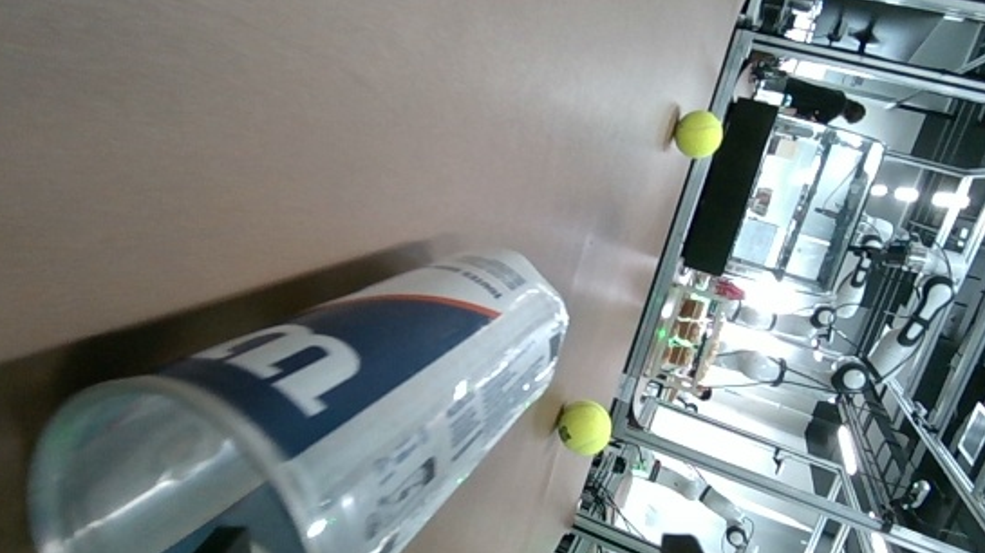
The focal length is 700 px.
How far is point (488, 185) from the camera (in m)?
0.367
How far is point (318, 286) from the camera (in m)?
0.241
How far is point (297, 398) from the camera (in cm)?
16.2
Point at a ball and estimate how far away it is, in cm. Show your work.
Location: (586, 421)
Edge pixels: (584, 402), (584, 454)
Size in the image = 454 - 402 = 52 px
Actual size: about 6.7 cm
Depth = focal length * actual size / size in the image = 700 * 6.7 / 52 = 90.2 cm
